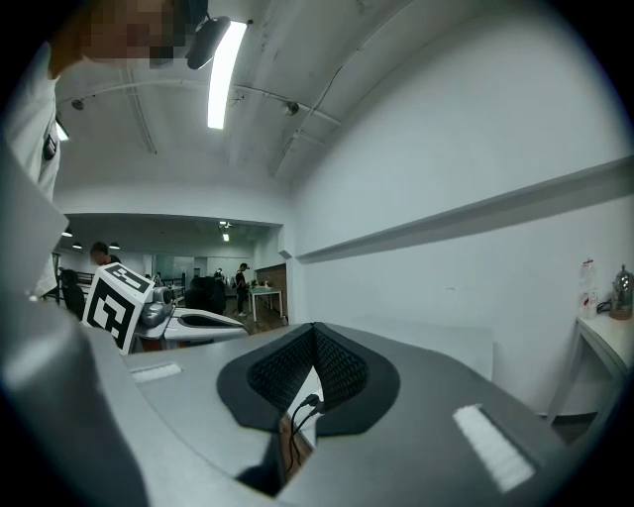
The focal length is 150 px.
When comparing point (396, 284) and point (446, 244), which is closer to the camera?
point (446, 244)

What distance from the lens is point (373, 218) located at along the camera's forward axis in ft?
4.165

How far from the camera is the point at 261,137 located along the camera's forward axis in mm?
2024

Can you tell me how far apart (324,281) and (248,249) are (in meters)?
4.047

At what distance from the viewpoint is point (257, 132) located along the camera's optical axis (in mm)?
1897

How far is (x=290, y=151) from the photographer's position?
87.55 inches

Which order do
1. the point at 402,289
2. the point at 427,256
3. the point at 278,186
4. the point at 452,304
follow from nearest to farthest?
the point at 452,304, the point at 427,256, the point at 402,289, the point at 278,186

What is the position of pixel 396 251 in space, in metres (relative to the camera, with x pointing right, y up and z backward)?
(0.689, -0.009, -1.219)

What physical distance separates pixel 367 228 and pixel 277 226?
2095 millimetres

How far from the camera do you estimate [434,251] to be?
0.936m

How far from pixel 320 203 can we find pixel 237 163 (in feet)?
6.449

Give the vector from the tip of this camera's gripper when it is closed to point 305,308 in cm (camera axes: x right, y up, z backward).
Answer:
(-23.1, -104.1, -255.3)

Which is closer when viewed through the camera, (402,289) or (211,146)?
(402,289)

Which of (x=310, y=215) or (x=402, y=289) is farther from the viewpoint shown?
(x=310, y=215)

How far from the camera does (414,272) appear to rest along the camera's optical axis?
1060 millimetres

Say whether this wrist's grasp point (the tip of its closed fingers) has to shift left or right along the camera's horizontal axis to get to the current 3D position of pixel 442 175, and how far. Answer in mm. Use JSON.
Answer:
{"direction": "right", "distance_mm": 826}

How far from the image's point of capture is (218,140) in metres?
1.905

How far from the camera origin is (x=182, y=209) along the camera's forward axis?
191.9cm

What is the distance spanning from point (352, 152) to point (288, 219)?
71.37 inches

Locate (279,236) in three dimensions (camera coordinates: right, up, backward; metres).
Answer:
(-0.804, 0.289, -3.039)

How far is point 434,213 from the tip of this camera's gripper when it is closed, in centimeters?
109.2

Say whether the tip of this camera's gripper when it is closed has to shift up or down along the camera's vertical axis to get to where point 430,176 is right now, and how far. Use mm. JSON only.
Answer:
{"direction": "up", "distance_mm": 562}

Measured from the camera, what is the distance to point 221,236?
484.9 centimetres

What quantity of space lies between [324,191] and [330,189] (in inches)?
5.72

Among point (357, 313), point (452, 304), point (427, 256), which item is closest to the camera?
point (452, 304)

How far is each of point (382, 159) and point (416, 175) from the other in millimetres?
400

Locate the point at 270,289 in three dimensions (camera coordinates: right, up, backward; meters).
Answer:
(-1.358, -1.139, -4.074)
